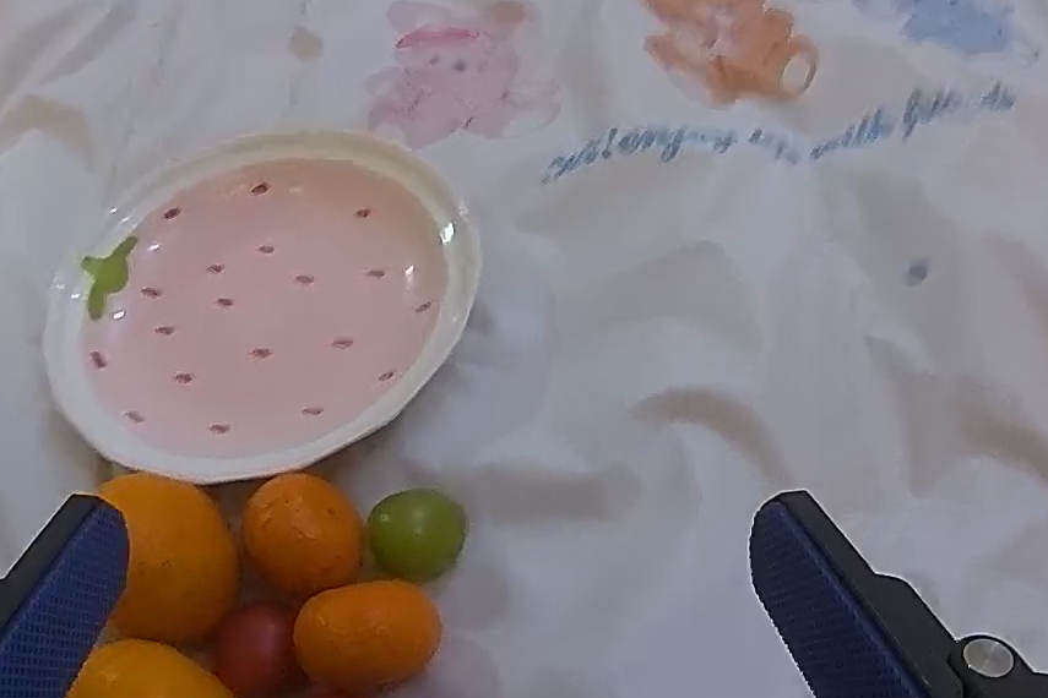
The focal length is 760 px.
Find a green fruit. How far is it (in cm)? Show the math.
Position in the image: (417, 534)
Edge pixels: (365, 536), (466, 536)
Size in the image = 466 − 365 = 101 px
Physical size ≈ 3.3 cm
Distance = focal length × physical size / size in the image = 760 × 3.3 / 101 = 24.8 cm
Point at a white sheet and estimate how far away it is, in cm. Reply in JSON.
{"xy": [840, 330], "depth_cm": 26.6}
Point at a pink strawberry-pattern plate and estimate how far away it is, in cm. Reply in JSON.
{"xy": [264, 305], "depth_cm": 34.2}
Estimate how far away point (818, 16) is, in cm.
39.4
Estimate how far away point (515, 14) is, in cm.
45.4
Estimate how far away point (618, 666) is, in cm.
19.8
